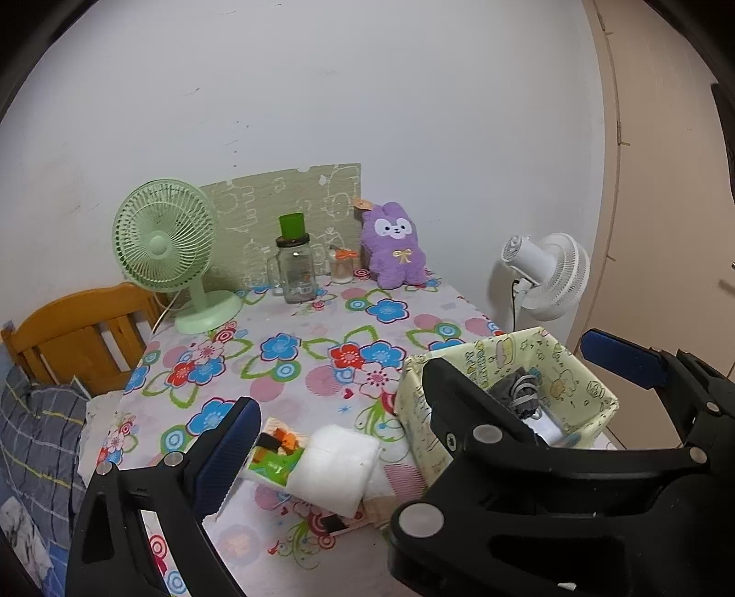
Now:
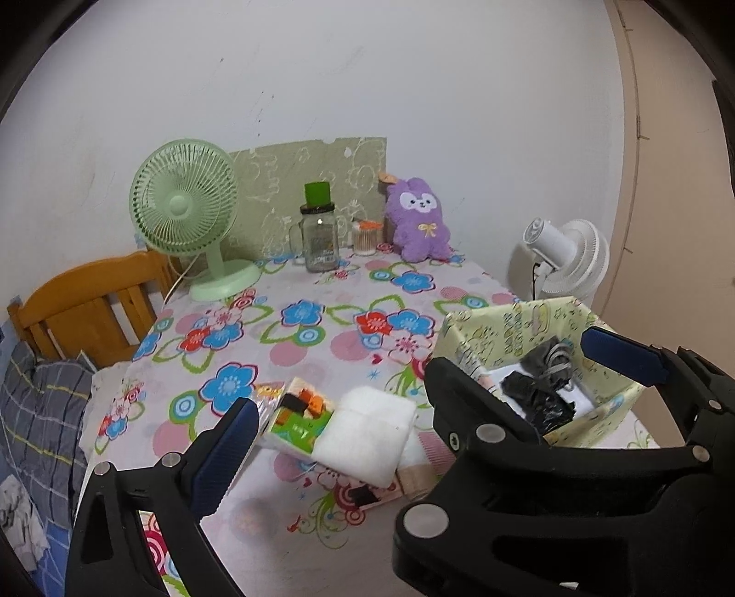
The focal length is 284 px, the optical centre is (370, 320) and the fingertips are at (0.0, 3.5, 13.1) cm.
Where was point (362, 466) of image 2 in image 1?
[331, 498]
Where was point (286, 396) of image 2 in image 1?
[262, 435]
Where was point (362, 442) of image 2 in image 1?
[330, 476]
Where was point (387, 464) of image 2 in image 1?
[353, 496]
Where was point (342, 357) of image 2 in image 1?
[316, 392]
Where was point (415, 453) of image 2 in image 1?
[380, 485]
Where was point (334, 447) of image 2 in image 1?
[306, 480]
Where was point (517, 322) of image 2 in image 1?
[479, 358]
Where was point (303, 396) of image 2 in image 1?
[277, 435]
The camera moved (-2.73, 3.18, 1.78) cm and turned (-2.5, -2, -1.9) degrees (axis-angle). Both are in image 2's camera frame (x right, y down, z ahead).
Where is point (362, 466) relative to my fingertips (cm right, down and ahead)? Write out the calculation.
Match in image 1: (331, 498)
Lens distortion: too large to triangulate
Depth by eye ~ 20.2 cm
Right of the camera ~ -0.6 cm
Down from the camera ~ 11.4 cm
From the fingertips = (right, down, depth) - fingertips = (-0.6, 11.4, 20.2) - (0.0, 3.5, 13.1) = (-0.6, 7.9, 7.1) cm
Between the fingers? no
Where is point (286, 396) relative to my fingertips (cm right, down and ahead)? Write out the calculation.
Match in image 1: (262, 435)
Lens distortion: too large to triangulate
Depth by eye ~ 24.6 cm
Right of the camera ~ -7.7 cm
Down from the camera ~ 7.0 cm
From the fingertips = (right, down, depth) - fingertips = (-7.7, 7.0, 24.6) - (0.0, 3.5, 13.1) = (-7.7, 3.5, 11.5) cm
Between the fingers? no
